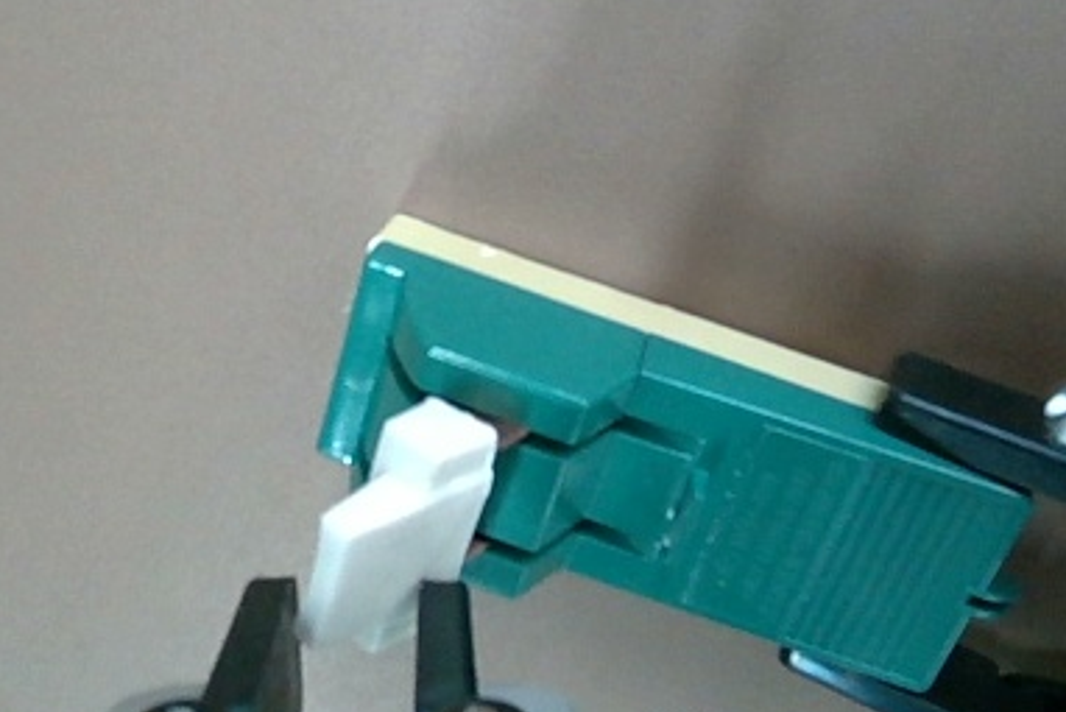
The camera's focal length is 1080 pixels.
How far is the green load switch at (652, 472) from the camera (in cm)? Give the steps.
True size ≈ 11.8 cm
Endpoints: (342, 365), (993, 591)
Size in the image = sqrt((993 - 342)^2 + (591 - 365)^2) = 689 px
Depth = focal length * true size / size in the image = 1080 * 11.8 / 689 = 18.5 cm
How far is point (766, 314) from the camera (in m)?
0.201
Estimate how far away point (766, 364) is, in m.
0.190
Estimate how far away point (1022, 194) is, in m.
0.184
